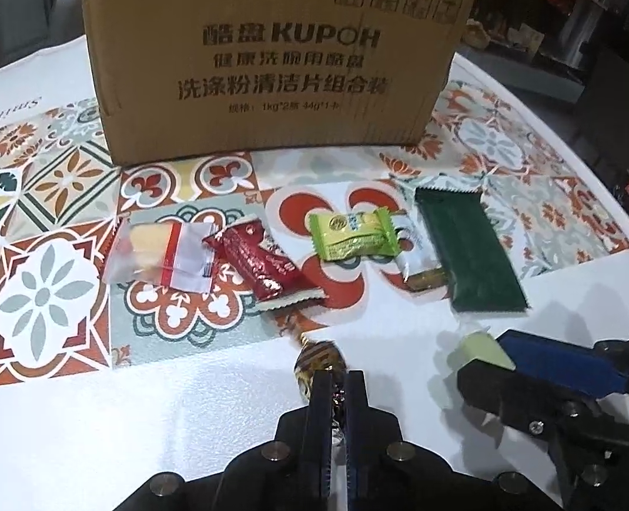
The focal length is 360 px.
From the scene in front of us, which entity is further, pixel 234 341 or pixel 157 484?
pixel 234 341

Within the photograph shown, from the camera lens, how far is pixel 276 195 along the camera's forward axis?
0.220 meters

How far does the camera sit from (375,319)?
0.174m

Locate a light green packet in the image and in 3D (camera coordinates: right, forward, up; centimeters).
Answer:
(353,233), at (2.1, 19.2, 1.2)

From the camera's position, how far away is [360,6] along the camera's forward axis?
171mm

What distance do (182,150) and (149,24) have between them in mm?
93

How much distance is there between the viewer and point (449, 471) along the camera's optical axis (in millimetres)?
66

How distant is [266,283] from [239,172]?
0.331 ft

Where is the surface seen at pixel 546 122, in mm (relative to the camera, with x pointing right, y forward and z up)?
(1735, 2217, 1070)

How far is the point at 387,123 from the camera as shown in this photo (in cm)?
25.0

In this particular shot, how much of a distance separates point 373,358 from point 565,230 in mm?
210

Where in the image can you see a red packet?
[263, 263]

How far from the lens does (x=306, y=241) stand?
199 millimetres

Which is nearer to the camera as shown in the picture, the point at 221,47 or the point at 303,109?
the point at 221,47

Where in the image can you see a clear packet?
[160, 254]

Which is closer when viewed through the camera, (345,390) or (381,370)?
(345,390)

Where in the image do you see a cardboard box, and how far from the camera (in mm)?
[276,48], 184 mm

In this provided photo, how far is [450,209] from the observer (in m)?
0.218

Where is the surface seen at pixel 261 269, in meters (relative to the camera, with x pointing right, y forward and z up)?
(-0.024, 0.162, -0.006)

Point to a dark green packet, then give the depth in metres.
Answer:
(467, 248), 0.196 metres

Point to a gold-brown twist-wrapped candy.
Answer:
[318,362]

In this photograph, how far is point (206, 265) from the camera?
18.0 cm

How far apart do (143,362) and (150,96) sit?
149mm
